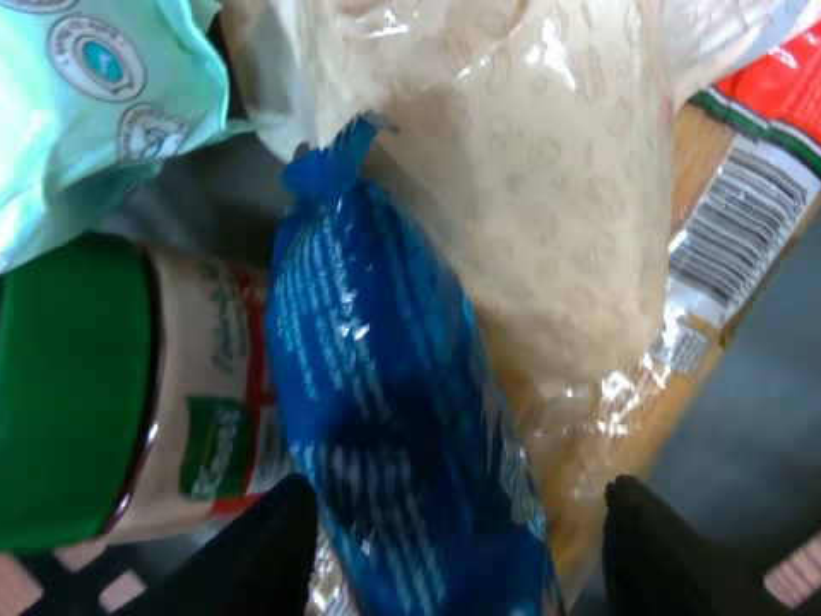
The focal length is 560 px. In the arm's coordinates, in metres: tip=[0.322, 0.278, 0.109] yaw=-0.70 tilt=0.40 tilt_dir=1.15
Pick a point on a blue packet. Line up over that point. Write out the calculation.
Blue packet: pixel (401, 430)
Going straight down, the gripper lands at: (480, 395)
Error right in the picture ≈ -0.006 m
Error up in the picture ≈ 0.016 m, after correcting for the viewing angle (in raw pixels, the point is below the landing spot)
Picture right, in the arm's axes = (cos(yaw), sin(yaw)) = (cos(-0.70), sin(-0.70)) = (0.765, -0.644)
Picture up, in the arm's axes = (-sin(yaw), cos(yaw)) = (0.644, 0.765)
Move = error right · picture right + error up · picture up = -0.006 · (0.765, -0.644) + 0.016 · (0.644, 0.765) = (0.006, 0.016) m
Target = tip + move = (0.322, 0.278) + (0.006, 0.016) = (0.328, 0.294) m
Length of the move = √(0.006² + 0.016²) = 0.017 m
Lined up already (within 0.02 m)? 0.017 < 0.02, so yes
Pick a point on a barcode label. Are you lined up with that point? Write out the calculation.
Barcode label: pixel (761, 194)
Going straight down, the gripper lands at: (480, 395)
Error right in the picture ≈ 0.071 m
Error up in the picture ≈ 0.060 m
Picture right, in the arm's axes = (cos(yaw), sin(yaw)) = (cos(-0.70), sin(-0.70)) = (0.765, -0.644)
Picture up, in the arm's axes = (-sin(yaw), cos(yaw)) = (0.644, 0.765)
Move = error right · picture right + error up · picture up = 0.071 · (0.765, -0.644) + 0.060 · (0.644, 0.765) = (0.093, 0.000) m
Target = tip + move = (0.322, 0.278) + (0.093, 0.000) = (0.415, 0.278) m
Length of the move = √(0.093² + 0.000²) = 0.093 m
Lined up (within 0.02 m)? 0.093 ≥ 0.02, so no
